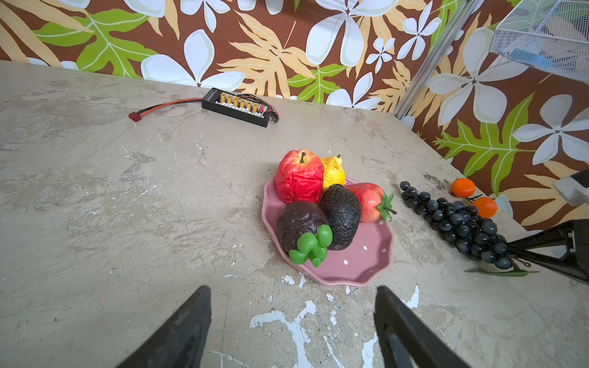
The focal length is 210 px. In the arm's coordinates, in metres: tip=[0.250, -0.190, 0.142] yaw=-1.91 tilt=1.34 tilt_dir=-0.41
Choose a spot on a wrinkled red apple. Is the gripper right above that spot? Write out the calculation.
Wrinkled red apple: pixel (299, 175)
Spot straight below the gripper: (247, 364)
Offset right in the image: about 0.026 m
Offset up in the image: about 0.162 m
Image right, in the arm's axes = (cos(yaw), sin(yaw)) = (cos(-1.91), sin(-1.91)) = (-0.333, -0.943)
Image up, in the arm's axes = (-sin(yaw), cos(yaw)) = (0.943, -0.333)
Move = offset right * image right + offset up * image up = 0.026 * (-0.333, -0.943) + 0.162 * (0.943, -0.333) = (0.144, -0.078) m
Target = tip + move = (0.250, -0.190) + (0.144, -0.078) = (0.394, -0.268) m
Distance to move = sqrt(0.144^2 + (-0.078)^2) = 0.164 m
Lined up (within 0.02 m)? 0.164 >= 0.02, so no
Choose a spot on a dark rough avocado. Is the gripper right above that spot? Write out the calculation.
Dark rough avocado: pixel (340, 207)
Spot straight below the gripper: (247, 364)
Offset right in the image: about 0.081 m
Offset up in the image: about 0.134 m
Image right, in the arm's axes = (cos(yaw), sin(yaw)) = (cos(-1.91), sin(-1.91)) = (-0.333, -0.943)
Image up, in the arm's axes = (-sin(yaw), cos(yaw)) = (0.943, -0.333)
Move = offset right * image right + offset up * image up = 0.081 * (-0.333, -0.943) + 0.134 * (0.943, -0.333) = (0.099, -0.121) m
Target = tip + move = (0.250, -0.190) + (0.099, -0.121) = (0.349, -0.311) m
Distance to move = sqrt(0.099^2 + (-0.121)^2) = 0.156 m
Lined up (within 0.02 m)? 0.156 >= 0.02, so no
